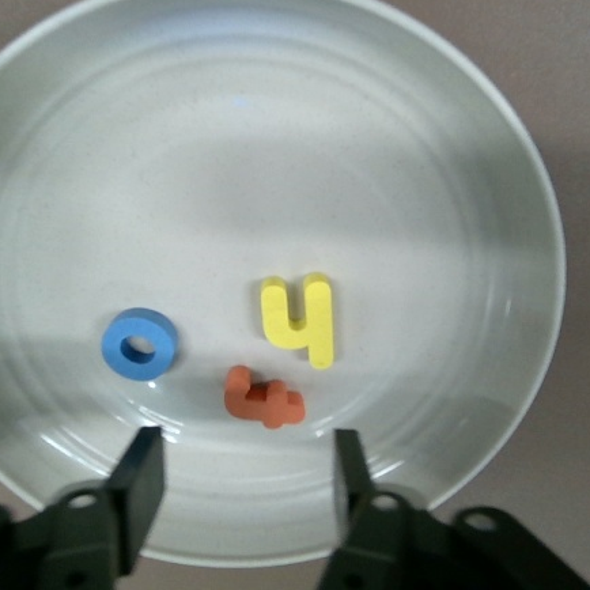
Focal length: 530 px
**Question:** Before grasping the beige plate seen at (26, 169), should you move the gripper right? Reply YES or NO.
**Answer:** NO

**Question:** What up/down adjustment of the end effector, in its own frame, centers it on the beige plate?
**Answer:** up by 8.9 cm

**Question:** Give me the depth of the beige plate.
**Answer:** 15.6 cm

